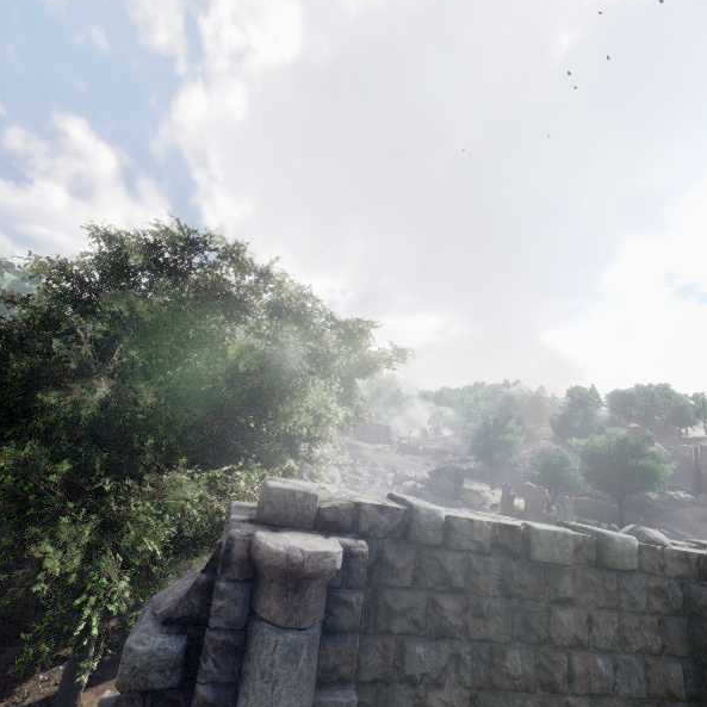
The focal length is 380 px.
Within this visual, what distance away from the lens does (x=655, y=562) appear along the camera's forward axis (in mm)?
4643

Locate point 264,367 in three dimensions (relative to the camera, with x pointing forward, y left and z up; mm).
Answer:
(6898, 1607, -268)

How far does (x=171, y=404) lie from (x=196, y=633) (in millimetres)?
4639

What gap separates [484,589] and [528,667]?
0.91 meters

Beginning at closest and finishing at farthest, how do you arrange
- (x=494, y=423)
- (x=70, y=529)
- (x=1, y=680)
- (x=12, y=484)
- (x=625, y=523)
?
1. (x=70, y=529)
2. (x=12, y=484)
3. (x=1, y=680)
4. (x=625, y=523)
5. (x=494, y=423)

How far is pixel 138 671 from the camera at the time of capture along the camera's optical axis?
3.09 m

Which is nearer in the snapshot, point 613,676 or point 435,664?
point 435,664

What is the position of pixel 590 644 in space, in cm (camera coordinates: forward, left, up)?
(422, -263, -323)

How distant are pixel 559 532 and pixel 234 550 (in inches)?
138

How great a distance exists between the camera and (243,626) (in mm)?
3167

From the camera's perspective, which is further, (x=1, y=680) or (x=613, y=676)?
(x=1, y=680)

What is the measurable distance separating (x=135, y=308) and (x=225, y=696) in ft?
21.8

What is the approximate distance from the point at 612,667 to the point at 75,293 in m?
9.72

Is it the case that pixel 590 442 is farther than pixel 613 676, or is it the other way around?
pixel 590 442

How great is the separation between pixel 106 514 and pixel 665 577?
660cm

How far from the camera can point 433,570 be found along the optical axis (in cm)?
395

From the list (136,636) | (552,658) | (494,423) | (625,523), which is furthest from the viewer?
(494,423)

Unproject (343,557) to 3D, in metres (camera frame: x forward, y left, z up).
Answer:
(3.47, 0.08, -1.85)

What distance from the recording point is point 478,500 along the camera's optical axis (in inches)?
2054

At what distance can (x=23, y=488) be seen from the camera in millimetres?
4521

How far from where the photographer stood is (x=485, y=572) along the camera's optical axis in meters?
4.08

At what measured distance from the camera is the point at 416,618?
150 inches

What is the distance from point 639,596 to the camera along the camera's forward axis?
177 inches
